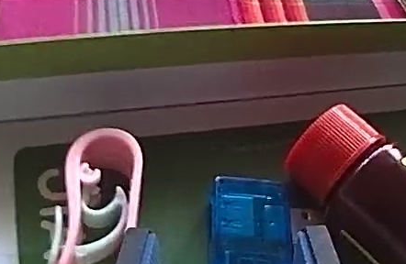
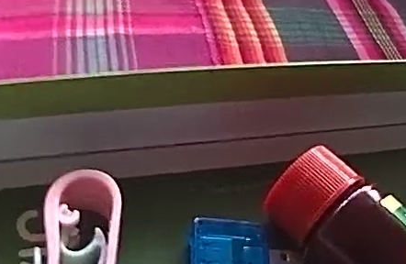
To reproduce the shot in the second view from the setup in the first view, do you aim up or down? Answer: Up
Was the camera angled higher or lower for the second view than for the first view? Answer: Higher
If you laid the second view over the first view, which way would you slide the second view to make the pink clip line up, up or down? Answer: Up
